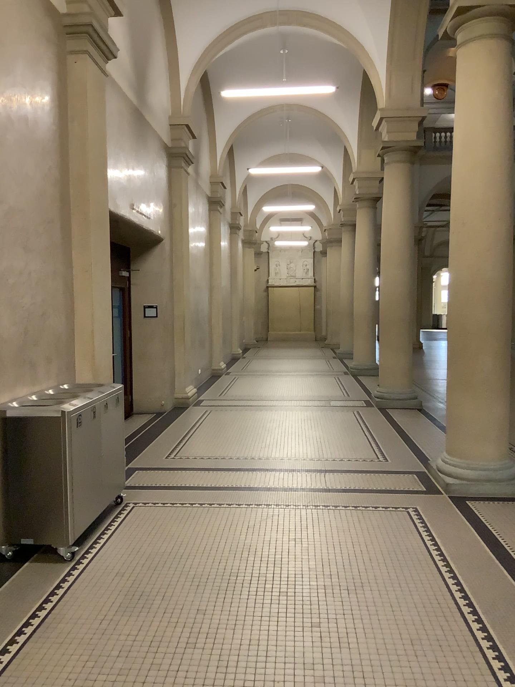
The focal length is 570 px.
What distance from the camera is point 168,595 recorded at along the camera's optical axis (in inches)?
127

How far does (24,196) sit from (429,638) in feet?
12.6

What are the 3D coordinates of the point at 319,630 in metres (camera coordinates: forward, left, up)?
(2.88, -0.32, -1.49)

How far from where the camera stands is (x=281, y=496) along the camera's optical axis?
4828mm

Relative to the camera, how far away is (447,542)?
391cm

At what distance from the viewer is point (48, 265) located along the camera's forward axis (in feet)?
15.2

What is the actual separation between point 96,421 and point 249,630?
1.87m

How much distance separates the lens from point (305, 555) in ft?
12.2

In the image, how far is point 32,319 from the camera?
437cm

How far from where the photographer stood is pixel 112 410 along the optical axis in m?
4.32

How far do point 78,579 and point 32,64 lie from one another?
3.61 metres

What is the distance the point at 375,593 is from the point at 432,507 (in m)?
1.51

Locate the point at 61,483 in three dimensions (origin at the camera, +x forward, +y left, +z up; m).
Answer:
(3.66, 1.25, -0.94)

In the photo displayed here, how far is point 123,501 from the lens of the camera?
470 centimetres

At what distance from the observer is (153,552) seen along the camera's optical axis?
3775 mm

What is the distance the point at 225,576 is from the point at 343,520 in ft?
3.96

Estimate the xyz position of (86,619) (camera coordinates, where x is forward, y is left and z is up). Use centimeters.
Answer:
(299, 89, -149)
